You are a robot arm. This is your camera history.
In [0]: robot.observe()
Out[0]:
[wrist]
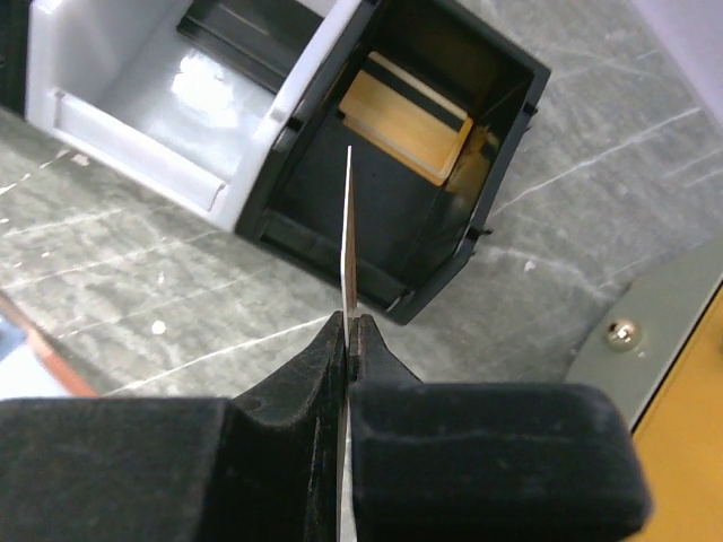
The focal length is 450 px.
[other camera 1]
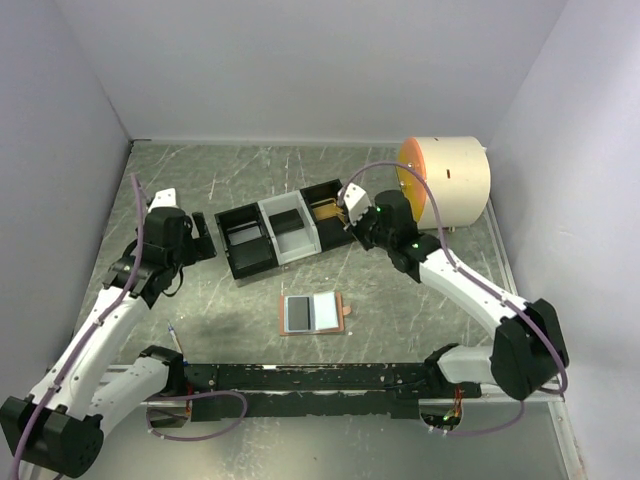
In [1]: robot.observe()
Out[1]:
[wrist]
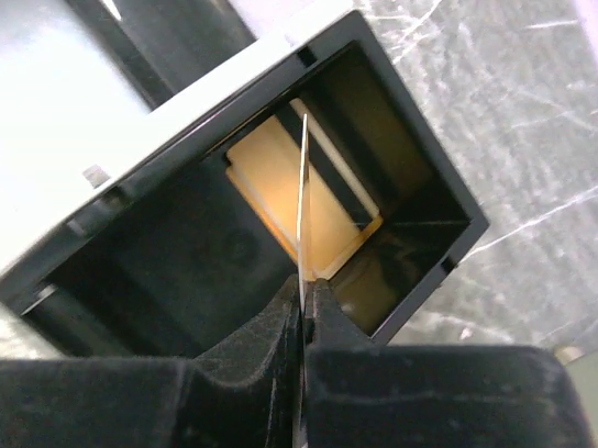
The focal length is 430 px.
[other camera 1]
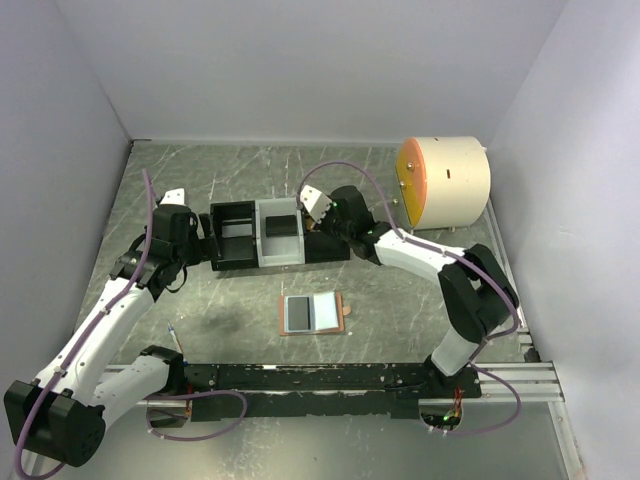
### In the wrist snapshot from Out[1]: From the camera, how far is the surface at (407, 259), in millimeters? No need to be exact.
220 millimetres

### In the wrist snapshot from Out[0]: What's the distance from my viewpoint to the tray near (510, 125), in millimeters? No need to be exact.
266 millimetres

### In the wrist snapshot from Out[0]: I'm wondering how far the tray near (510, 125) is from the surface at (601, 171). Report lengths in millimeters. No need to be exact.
159 millimetres

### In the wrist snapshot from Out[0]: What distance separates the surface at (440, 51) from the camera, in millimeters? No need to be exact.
298 millimetres

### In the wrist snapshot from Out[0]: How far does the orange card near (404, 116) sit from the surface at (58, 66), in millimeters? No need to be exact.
209 millimetres

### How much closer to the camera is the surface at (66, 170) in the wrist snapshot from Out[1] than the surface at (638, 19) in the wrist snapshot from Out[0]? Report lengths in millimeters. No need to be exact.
201 millimetres

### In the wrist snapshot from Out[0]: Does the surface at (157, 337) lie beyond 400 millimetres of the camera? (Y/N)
N

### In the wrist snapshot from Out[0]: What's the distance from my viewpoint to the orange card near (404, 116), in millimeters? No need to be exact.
323 millimetres

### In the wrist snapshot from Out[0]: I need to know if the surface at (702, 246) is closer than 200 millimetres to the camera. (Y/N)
N

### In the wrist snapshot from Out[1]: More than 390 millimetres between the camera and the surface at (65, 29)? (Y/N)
N

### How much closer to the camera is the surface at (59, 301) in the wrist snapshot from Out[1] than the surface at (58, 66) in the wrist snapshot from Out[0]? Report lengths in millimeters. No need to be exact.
51 millimetres

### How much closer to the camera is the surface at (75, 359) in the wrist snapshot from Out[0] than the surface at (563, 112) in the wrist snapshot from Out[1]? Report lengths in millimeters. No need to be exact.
97 millimetres

